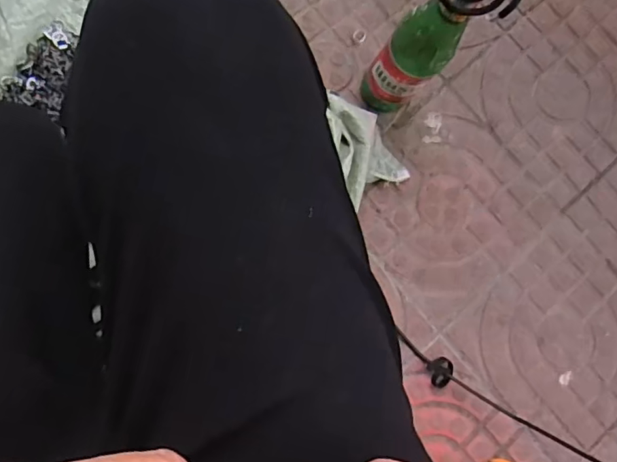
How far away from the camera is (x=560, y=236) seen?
2.395 ft

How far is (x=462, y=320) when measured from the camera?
695 mm

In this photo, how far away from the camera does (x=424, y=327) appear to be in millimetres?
694

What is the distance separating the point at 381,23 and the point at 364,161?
21.1 centimetres

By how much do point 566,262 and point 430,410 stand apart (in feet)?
0.904

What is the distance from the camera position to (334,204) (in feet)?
0.754

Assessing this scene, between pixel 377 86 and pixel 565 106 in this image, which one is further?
pixel 565 106

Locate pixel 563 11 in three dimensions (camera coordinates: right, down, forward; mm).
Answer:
(365, -315, 751)

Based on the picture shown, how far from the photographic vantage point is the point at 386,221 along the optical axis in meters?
0.698

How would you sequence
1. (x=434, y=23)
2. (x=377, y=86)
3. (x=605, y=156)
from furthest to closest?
(x=605, y=156), (x=377, y=86), (x=434, y=23)

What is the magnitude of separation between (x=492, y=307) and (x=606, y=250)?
0.598ft

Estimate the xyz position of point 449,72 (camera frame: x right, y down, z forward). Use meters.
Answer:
(0.198, -0.224, 0.739)

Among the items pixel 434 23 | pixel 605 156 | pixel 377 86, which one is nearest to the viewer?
pixel 434 23

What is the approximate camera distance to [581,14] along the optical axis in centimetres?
76.2

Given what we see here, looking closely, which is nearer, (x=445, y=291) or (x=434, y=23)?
(x=434, y=23)

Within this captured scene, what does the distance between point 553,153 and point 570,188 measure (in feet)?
0.175

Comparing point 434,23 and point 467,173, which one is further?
point 467,173

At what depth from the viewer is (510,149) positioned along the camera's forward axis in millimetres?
741

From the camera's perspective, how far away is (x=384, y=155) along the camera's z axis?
0.702 metres

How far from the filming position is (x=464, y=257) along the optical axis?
705 mm

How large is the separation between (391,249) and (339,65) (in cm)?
26.2

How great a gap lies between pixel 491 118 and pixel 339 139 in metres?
0.236

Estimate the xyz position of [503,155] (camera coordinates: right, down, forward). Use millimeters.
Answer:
(270, -106, 731)
